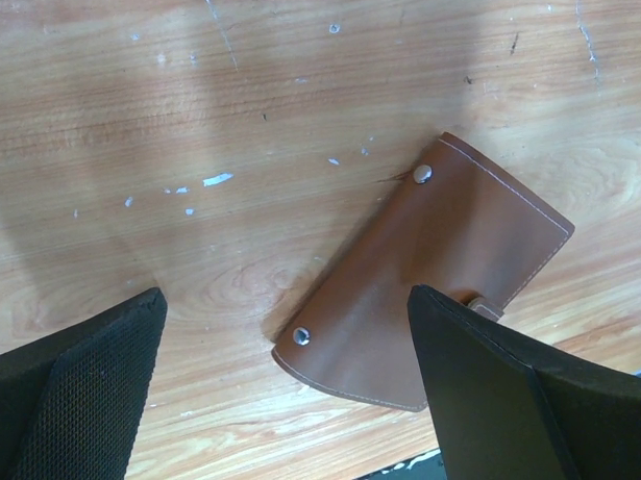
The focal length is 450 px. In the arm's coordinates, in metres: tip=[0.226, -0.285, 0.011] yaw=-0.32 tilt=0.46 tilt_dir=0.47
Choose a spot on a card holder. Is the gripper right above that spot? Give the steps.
Card holder: pixel (440, 262)
Spot straight below the gripper: (272, 269)
Offset right in the picture ≈ 0.056 m
Offset up in the picture ≈ 0.004 m
Picture right, in the arm's axes = (cos(yaw), sin(yaw)) = (cos(-0.32), sin(-0.32)) = (0.949, -0.315)
Picture up, in the arm's axes = (-sin(yaw), cos(yaw)) = (0.315, 0.949)
Move = offset right · picture right + offset up · picture up = 0.056 · (0.949, -0.315) + 0.004 · (0.315, 0.949) = (0.054, -0.014) m
New position = tip + move = (0.226, -0.285) + (0.054, -0.014) = (0.280, -0.299) m
Distance to move = √(0.054² + (-0.014)²) = 0.056 m
Lined up (within 0.02 m)? 0.056 ≥ 0.02, so no
